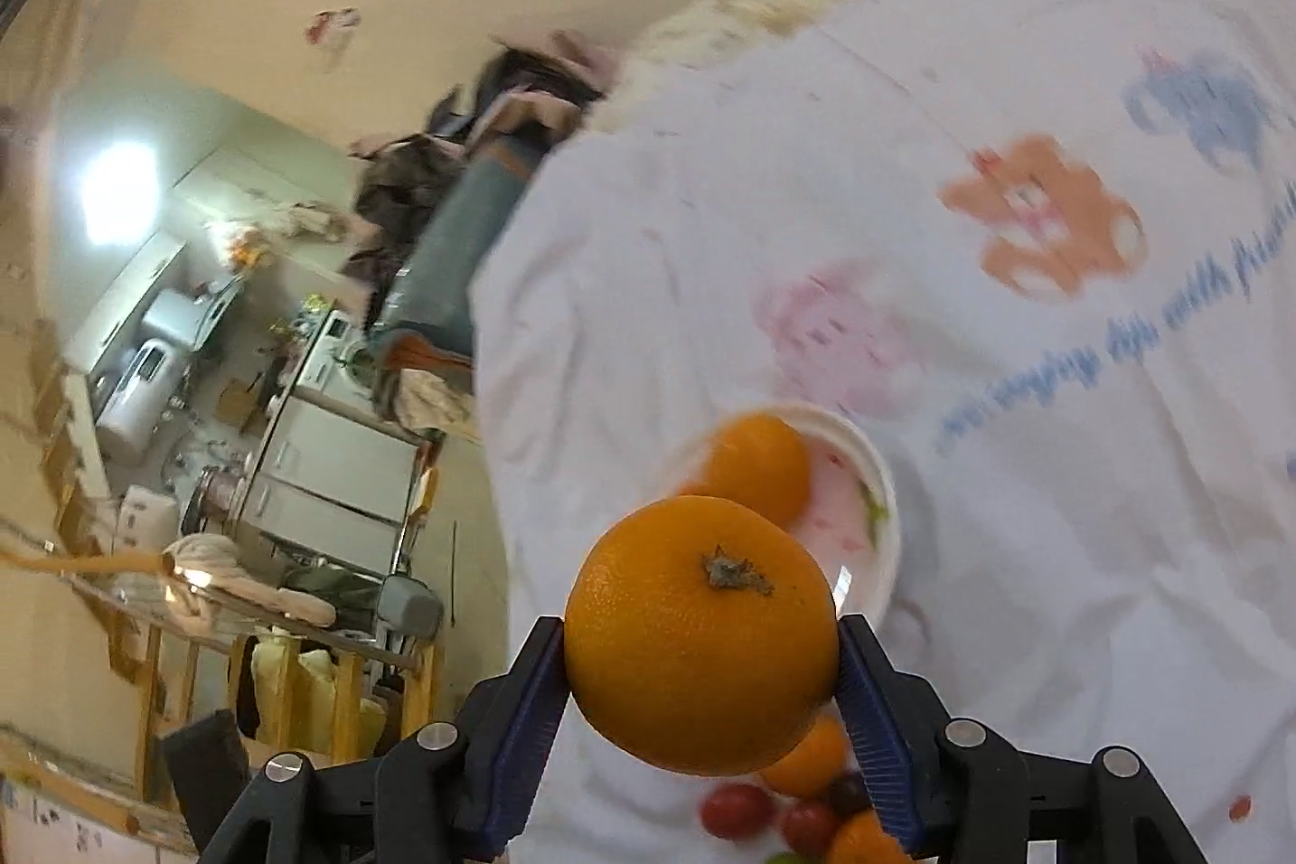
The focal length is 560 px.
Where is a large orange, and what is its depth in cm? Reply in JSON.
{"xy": [700, 636], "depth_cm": 9.7}
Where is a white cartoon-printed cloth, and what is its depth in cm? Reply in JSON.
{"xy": [1086, 208], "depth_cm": 23.1}
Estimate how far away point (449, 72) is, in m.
1.13
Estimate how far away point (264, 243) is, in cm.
206.7
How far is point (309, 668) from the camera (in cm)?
151.8
